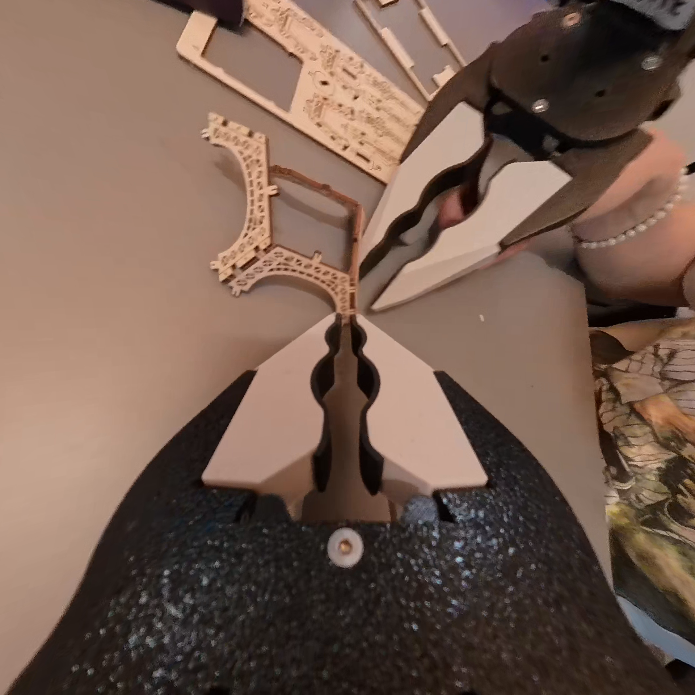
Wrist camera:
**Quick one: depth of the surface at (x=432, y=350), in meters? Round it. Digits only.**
0.19

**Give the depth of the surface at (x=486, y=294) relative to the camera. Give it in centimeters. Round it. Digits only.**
23

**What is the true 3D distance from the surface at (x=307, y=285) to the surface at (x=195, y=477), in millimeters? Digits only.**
111

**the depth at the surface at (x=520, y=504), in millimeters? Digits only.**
60

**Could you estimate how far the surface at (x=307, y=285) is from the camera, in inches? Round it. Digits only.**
6

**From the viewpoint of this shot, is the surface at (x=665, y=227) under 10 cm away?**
no

